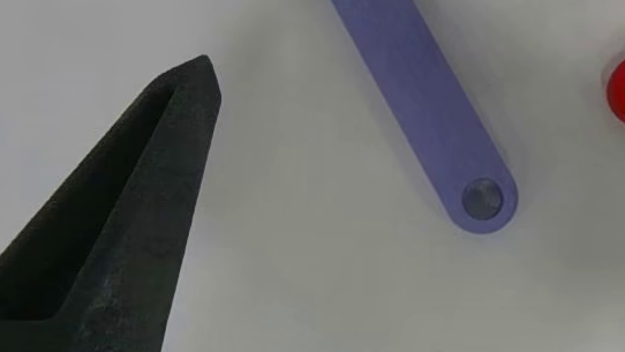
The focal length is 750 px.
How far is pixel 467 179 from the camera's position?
0.177 meters

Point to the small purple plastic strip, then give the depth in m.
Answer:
(412, 72), 0.180 m

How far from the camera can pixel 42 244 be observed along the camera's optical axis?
0.090 m

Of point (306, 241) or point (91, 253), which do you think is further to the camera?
point (306, 241)

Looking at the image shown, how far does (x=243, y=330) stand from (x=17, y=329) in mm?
116

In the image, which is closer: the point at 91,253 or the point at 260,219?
the point at 91,253

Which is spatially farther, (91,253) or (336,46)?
(336,46)

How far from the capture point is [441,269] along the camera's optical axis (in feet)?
0.613

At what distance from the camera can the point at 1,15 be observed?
0.670 feet

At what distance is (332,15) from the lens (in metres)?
0.191

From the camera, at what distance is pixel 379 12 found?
181 mm

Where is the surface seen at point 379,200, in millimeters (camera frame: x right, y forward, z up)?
(18, 189, -6)

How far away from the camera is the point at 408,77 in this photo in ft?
0.590

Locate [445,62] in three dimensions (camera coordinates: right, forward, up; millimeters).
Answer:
(33, 179, 28)

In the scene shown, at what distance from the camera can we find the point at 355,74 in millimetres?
190

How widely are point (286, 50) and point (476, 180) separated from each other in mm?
59

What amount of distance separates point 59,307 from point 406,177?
0.375ft
